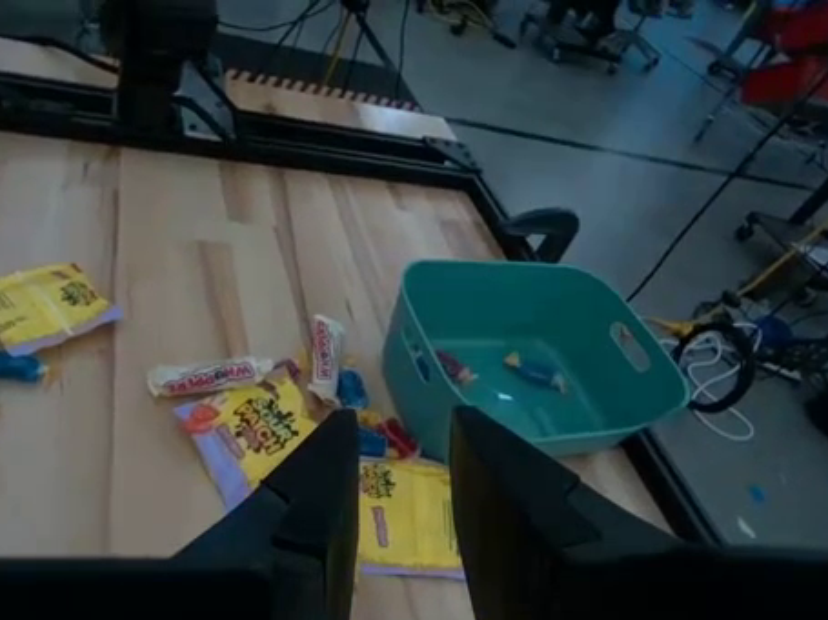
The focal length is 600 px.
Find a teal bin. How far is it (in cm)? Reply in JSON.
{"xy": [483, 310], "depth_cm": 49.1}
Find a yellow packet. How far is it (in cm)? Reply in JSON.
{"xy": [42, 306], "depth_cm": 38.8}
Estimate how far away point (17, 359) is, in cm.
36.1
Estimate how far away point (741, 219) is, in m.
3.181
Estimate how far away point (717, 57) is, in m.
4.591
